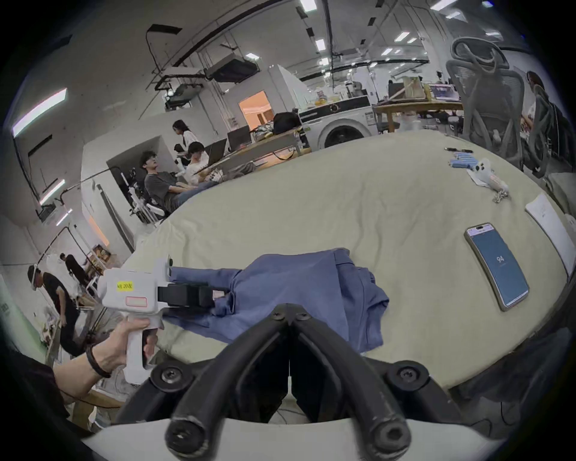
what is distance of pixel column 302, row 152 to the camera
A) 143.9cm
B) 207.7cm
A
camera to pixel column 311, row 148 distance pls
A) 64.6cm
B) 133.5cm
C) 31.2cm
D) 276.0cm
B
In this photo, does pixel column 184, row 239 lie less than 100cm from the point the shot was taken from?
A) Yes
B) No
A
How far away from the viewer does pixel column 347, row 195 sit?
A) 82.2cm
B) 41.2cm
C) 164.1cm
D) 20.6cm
B
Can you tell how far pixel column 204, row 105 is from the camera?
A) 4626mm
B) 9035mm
A
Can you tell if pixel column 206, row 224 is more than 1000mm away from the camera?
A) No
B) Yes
A
